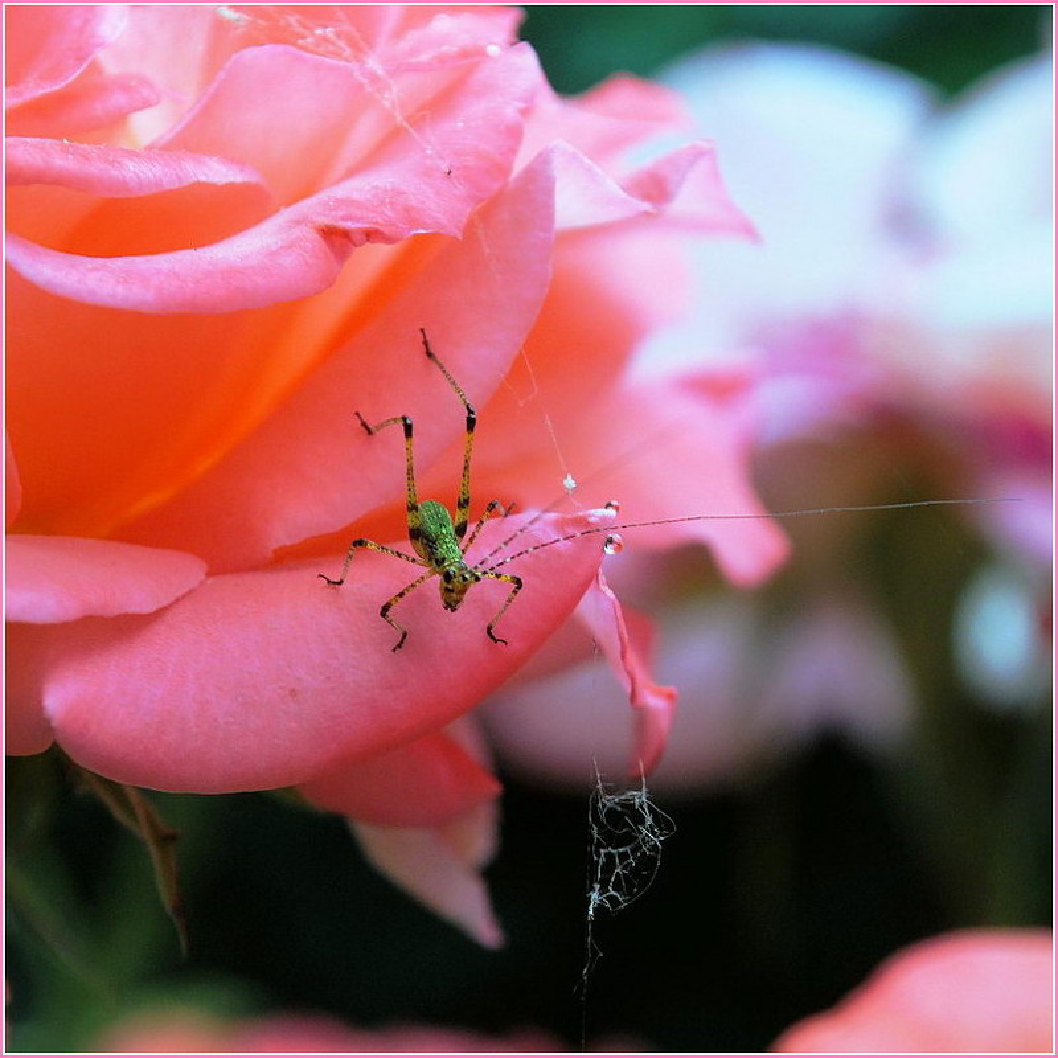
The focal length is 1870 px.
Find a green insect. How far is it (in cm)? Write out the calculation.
Pixel: (448, 529)
Edges: (322, 577), (977, 503)
Apparent span = √((977 − 322)² + (577 − 503)²) = 659 px
Physical span ≈ 5.0 cm
Depth = focal length × physical span / apparent span = 1870 × 5.0 / 659 = 14.2 cm
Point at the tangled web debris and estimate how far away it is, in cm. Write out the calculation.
Pixel: (620, 857)
Edges: (583, 1013), (644, 775)
Apparent span = √((644 − 583)² + (1013 − 775)²) = 246 px
Physical span ≈ 2.1 cm
Depth = focal length × physical span / apparent span = 1870 × 2.1 / 246 = 16.0 cm
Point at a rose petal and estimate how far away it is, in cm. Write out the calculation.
Pixel: (296, 667)
Edges: (54, 726), (586, 587)
Apparent span = √((586 − 54)² + (726 − 587)²) = 550 px
Physical span ≈ 3.9 cm
Depth = focal length × physical span / apparent span = 1870 × 3.9 / 550 = 13.3 cm
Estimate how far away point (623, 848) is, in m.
0.158
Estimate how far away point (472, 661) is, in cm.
13.4
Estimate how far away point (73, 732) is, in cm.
12.9
